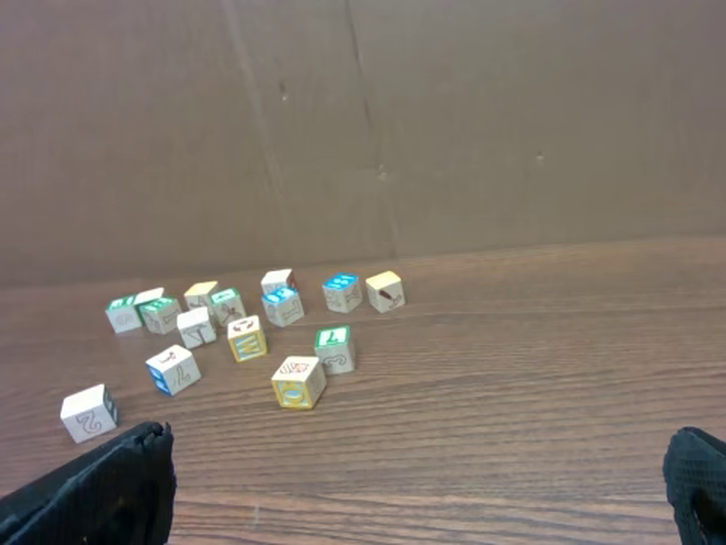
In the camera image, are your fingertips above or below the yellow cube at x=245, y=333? below
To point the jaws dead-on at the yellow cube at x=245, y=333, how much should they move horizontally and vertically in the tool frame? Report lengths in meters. left by 0.180 meters, then down by 0.179 meters
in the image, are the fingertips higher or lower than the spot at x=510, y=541 higher
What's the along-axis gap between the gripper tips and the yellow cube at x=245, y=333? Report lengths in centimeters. 33.0 centimeters
